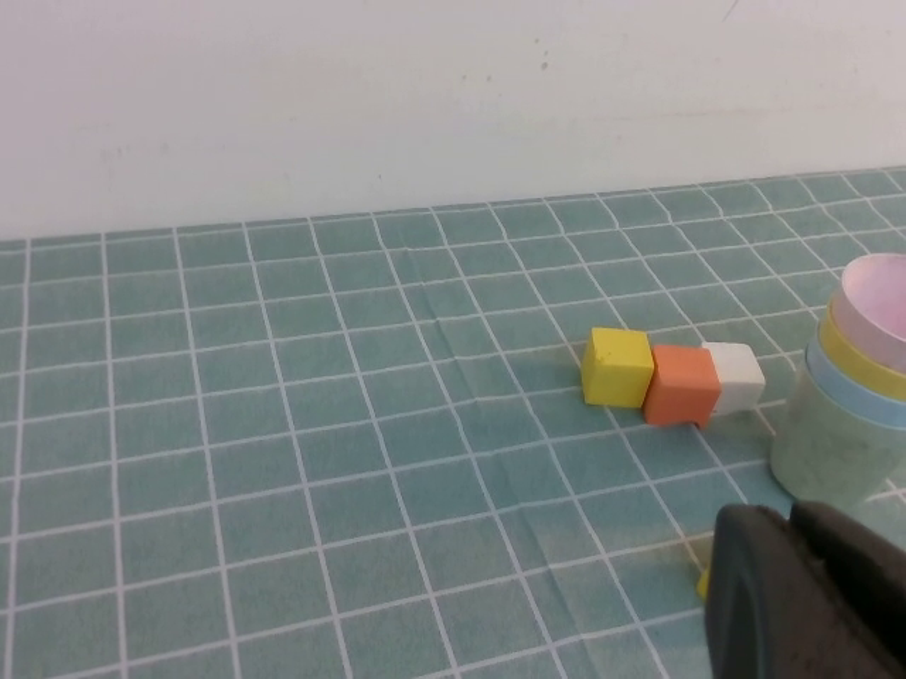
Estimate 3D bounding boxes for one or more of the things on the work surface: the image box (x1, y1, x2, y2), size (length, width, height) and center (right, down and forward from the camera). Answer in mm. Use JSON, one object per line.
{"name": "orange block", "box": [643, 347, 722, 429], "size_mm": [39, 35, 40], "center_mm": [136, 34, 529]}
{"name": "yellow block", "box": [582, 328, 654, 407], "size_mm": [39, 31, 39], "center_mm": [99, 21, 537]}

